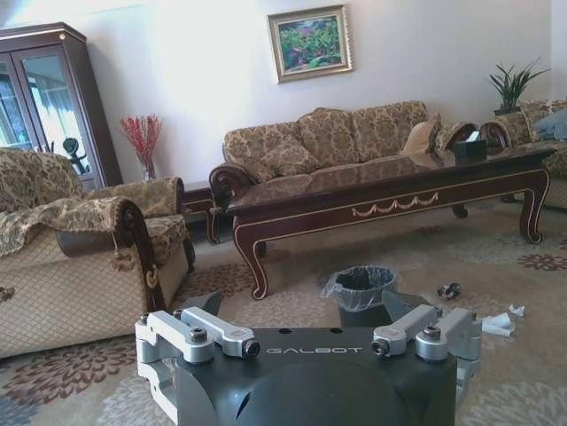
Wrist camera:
The distance between the lens and the surface at (100, 196) is 7.2 ft.
The distance between the lens and the surface at (242, 221) is 5.7 ft.
Relative to the camera, the surface at (233, 214) sits at a depth of 5.5 ft.
From the camera's viewpoint, the closer of the surface at (67, 101) and the surface at (413, 49) is the surface at (67, 101).
